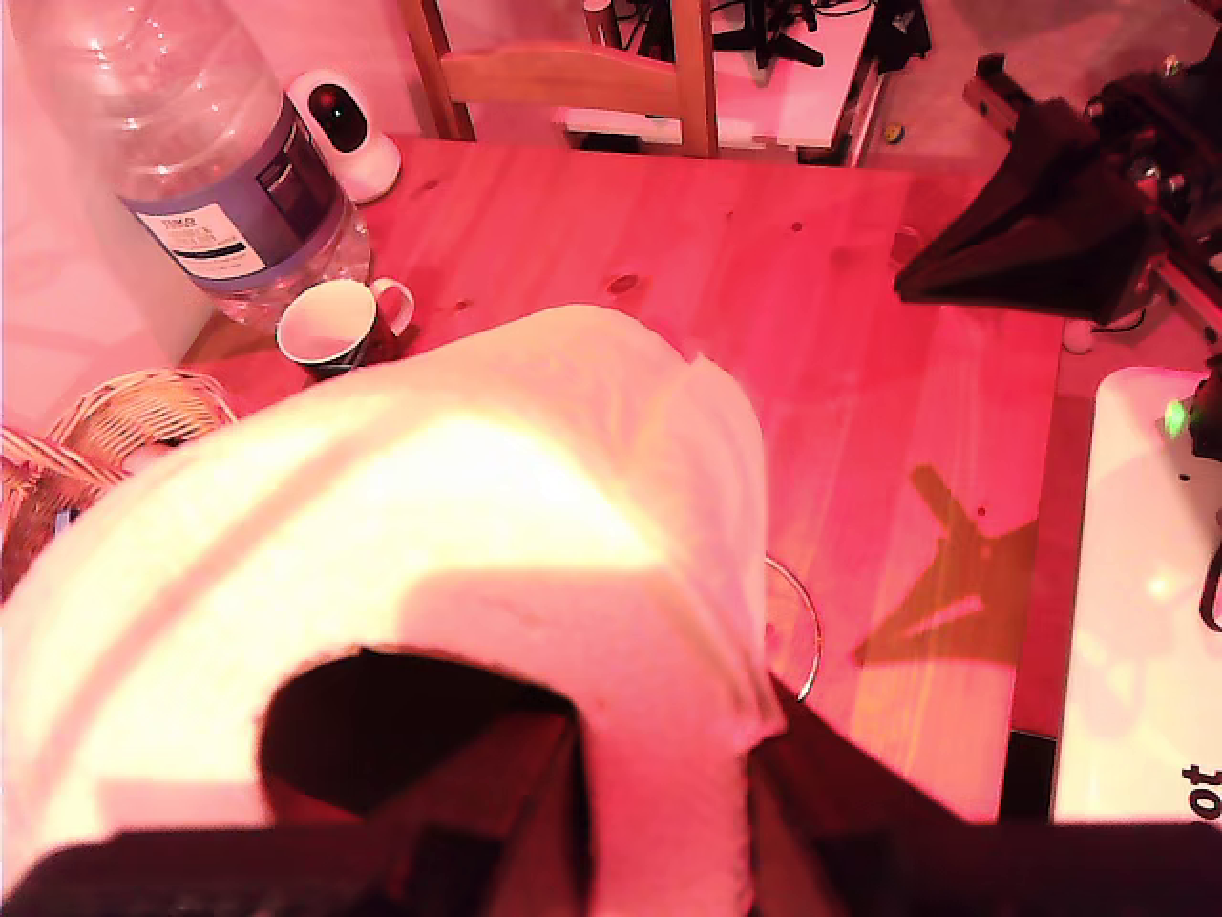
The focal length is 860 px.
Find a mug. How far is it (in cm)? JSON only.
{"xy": [333, 329], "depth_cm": 70.0}
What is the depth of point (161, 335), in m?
0.785
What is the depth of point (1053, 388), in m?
0.612
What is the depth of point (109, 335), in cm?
73.8
